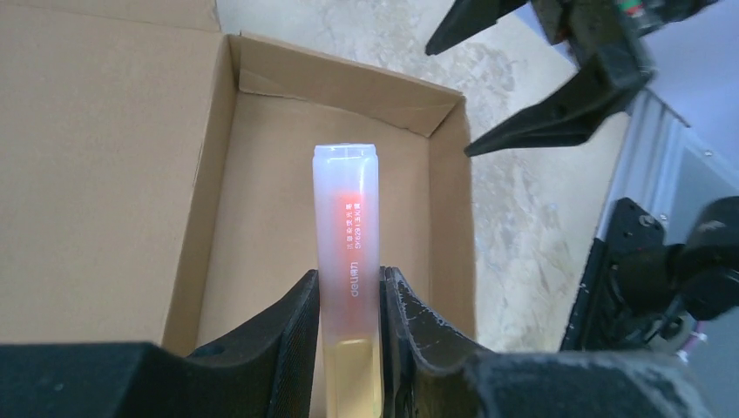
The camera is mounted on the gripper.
Hit the brown cardboard box @ (134, 130) from its left side, as seen in the image: would it move toward the picture's middle? Format: JSON

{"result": "yes"}

Assuming x increases rightward, does the brown cardboard box @ (134, 130) have a smaller x-coordinate than the image's centre pixel? Format: JSON

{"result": "yes"}

